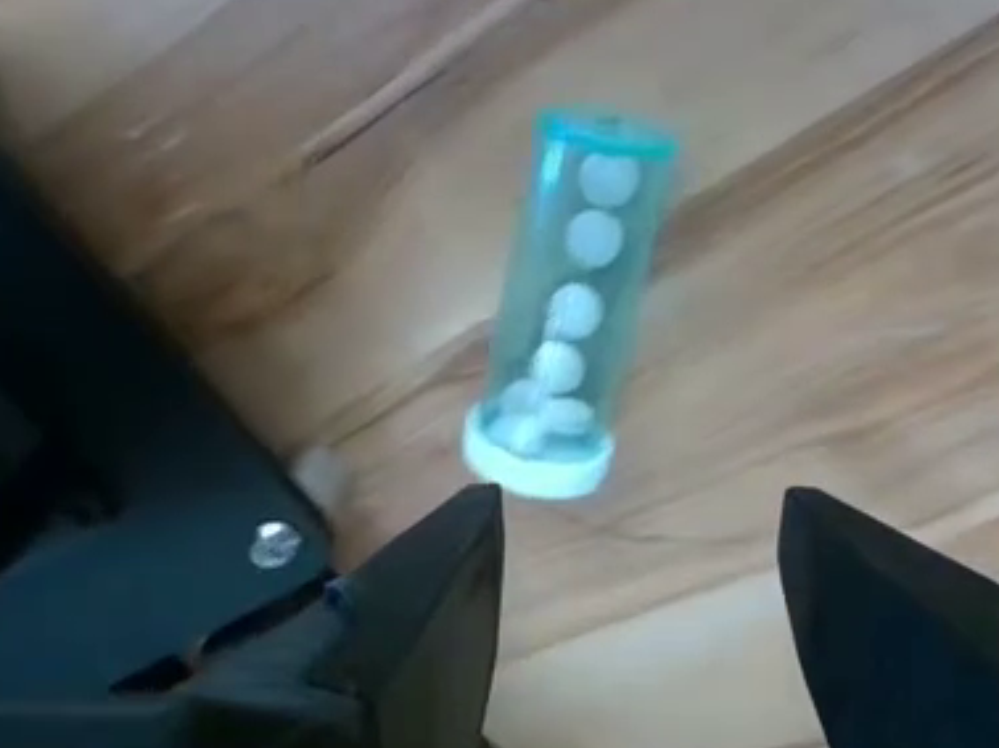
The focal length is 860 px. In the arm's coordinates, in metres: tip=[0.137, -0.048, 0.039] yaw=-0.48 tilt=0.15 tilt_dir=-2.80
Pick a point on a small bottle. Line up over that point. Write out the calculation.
Small bottle: pixel (535, 434)
Where the gripper would land: (664, 341)
Gap right in the picture ≈ -0.022 m
Gap up in the picture ≈ -0.012 m
Picture right, in the arm's axes = (cos(yaw), sin(yaw)) = (cos(-0.48), sin(-0.48)) = (0.887, -0.462)
Picture up, in the arm's axes = (-sin(yaw), cos(yaw)) = (0.462, 0.887)
Move = gap right * picture right + gap up * picture up = -0.022 * (0.887, -0.462) + (-0.012) * (0.462, 0.887) = (-0.025, 0.000) m
Goal = tip + move = (0.137, -0.048) + (-0.025, 0.000) = (0.112, -0.048) m
Length of the move = sqrt((-0.025)^2 + 0.000^2) = 0.025 m
Already lined up (within 0.02 m)? 0.025 >= 0.02, so no
